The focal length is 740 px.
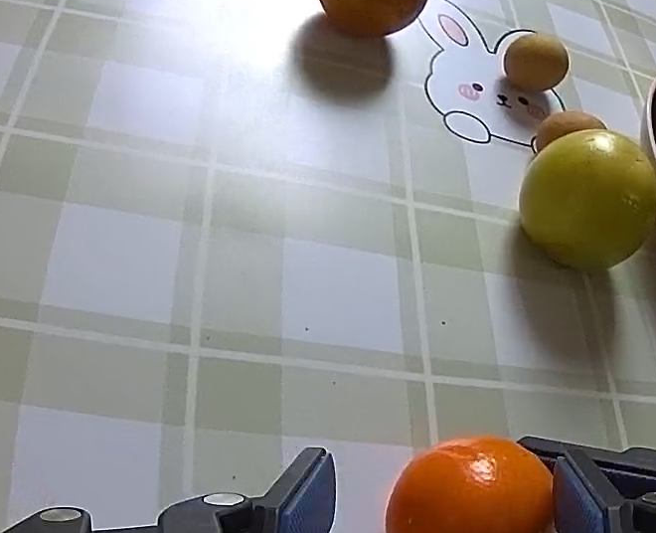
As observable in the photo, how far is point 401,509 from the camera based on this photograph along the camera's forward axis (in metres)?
0.157

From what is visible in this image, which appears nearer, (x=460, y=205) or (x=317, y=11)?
(x=460, y=205)

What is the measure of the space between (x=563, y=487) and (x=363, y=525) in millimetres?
58

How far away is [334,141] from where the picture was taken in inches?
9.74

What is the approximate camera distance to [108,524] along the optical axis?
15.7 cm

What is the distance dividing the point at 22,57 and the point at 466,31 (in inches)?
7.37

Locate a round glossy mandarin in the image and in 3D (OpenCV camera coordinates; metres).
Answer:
(470, 509), at (0.029, 0.051, 0.148)

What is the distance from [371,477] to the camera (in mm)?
183

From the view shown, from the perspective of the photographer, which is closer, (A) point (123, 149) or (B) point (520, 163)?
(A) point (123, 149)

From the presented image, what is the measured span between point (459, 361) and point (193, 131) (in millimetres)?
109

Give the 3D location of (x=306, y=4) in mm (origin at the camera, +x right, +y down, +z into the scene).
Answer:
(-11, -105, 289)

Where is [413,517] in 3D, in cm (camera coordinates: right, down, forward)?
(1.8, 5.4, 15.3)

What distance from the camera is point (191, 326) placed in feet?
0.633

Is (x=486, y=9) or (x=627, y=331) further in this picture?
(x=486, y=9)

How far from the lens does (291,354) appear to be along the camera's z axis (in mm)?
197

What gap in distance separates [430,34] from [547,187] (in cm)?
10.7

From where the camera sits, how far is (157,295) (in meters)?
0.195

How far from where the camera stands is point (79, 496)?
6.25 inches
